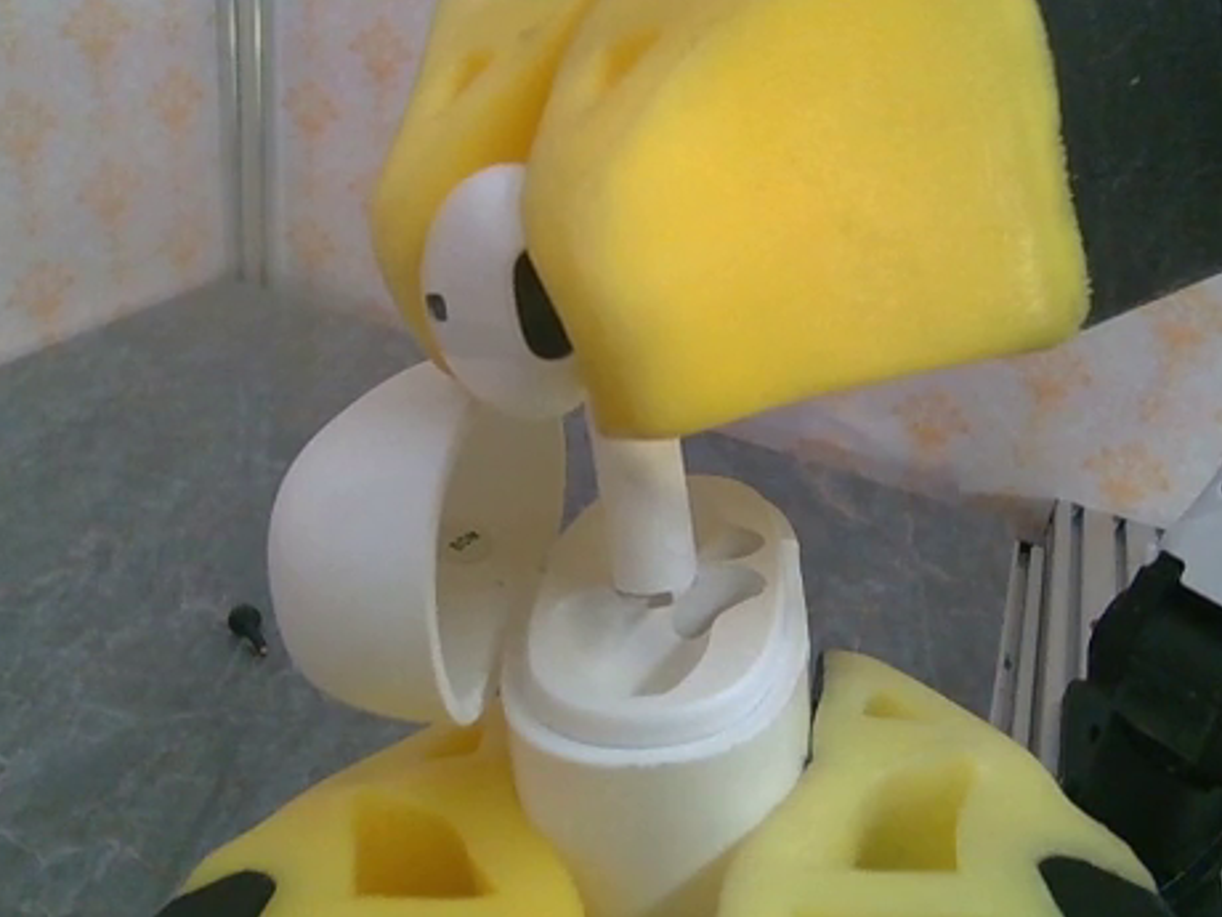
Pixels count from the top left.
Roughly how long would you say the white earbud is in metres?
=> 0.015 metres
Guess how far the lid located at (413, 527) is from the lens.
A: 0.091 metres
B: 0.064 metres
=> B
